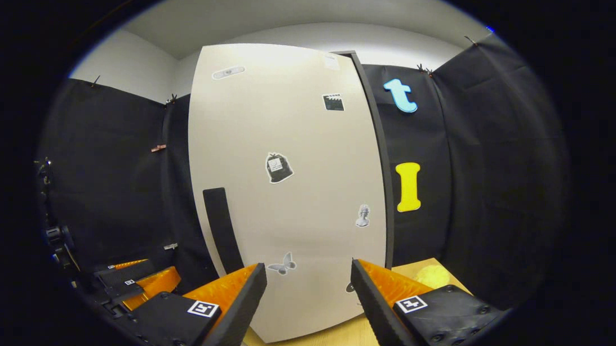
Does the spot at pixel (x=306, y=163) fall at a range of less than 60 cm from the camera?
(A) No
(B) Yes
B

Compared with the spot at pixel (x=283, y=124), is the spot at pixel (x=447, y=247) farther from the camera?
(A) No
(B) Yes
B

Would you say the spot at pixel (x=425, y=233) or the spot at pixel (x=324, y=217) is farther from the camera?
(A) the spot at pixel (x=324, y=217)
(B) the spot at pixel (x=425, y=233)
B

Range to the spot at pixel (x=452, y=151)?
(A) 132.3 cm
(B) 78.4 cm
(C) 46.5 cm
B

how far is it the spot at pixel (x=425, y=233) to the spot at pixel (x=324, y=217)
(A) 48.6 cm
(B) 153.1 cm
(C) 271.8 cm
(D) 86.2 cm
D

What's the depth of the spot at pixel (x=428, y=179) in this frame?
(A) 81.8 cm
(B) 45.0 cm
A

